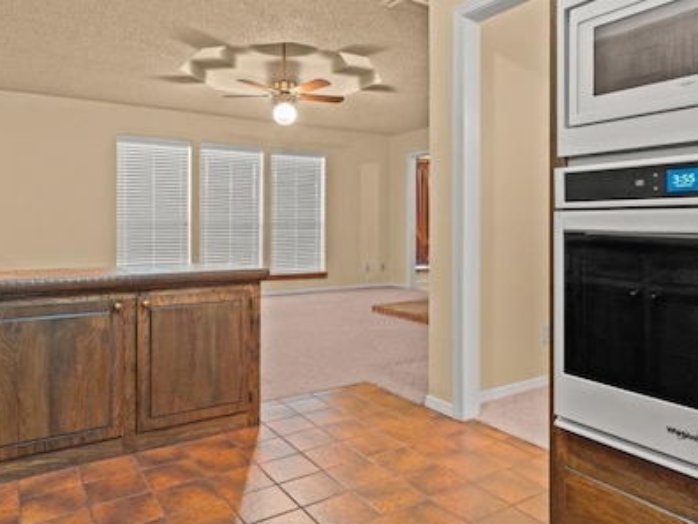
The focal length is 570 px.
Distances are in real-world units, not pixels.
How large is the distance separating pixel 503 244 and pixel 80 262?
5.78 metres

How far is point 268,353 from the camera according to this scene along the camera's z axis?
4.75 metres

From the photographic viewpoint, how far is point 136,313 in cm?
260

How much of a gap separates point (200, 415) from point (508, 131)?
7.76 ft

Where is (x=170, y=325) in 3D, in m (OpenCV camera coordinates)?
(-0.82, 0.29, 2.69)

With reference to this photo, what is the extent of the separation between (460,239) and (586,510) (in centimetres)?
171

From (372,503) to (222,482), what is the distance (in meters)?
0.62

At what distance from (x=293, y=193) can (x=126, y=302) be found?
20.6 ft

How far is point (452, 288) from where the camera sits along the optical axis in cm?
320

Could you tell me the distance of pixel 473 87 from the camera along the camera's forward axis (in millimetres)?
3077

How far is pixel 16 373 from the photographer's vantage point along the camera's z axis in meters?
2.38

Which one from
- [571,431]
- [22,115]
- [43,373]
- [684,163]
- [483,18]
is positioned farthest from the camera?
[22,115]

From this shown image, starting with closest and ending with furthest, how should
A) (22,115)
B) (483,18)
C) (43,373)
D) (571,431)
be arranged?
(571,431), (43,373), (483,18), (22,115)

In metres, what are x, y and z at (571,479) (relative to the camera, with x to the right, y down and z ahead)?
(0.63, 0.61, 1.65)

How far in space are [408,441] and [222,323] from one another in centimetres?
106

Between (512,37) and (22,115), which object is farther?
(22,115)

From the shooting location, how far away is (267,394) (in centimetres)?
359

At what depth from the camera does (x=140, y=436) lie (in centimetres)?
270

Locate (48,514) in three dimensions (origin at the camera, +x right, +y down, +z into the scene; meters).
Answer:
(-1.07, 0.90, 2.17)

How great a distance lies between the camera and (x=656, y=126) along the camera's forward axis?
1338 millimetres

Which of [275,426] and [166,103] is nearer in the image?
[275,426]

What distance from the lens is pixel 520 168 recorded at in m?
3.55

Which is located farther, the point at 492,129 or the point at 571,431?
the point at 492,129
